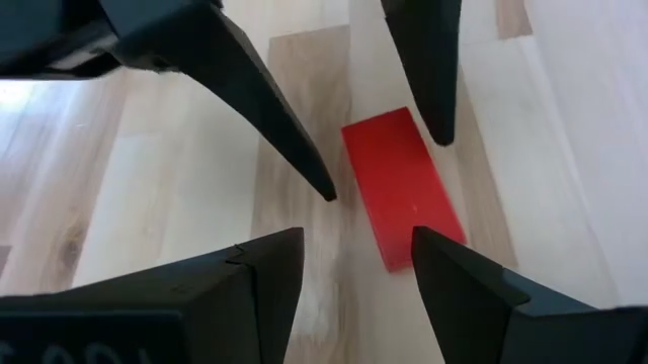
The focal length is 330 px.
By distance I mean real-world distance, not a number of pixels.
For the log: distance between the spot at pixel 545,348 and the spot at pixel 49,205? 22.4cm.
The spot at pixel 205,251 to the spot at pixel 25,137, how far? 15.4cm.
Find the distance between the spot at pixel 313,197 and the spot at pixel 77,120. 16.1cm.
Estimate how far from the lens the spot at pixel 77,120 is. 19.8cm.
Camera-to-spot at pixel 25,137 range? 20.1cm.
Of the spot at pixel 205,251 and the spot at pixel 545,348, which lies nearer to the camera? The spot at pixel 545,348.
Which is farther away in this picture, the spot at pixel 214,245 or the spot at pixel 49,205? The spot at pixel 49,205.
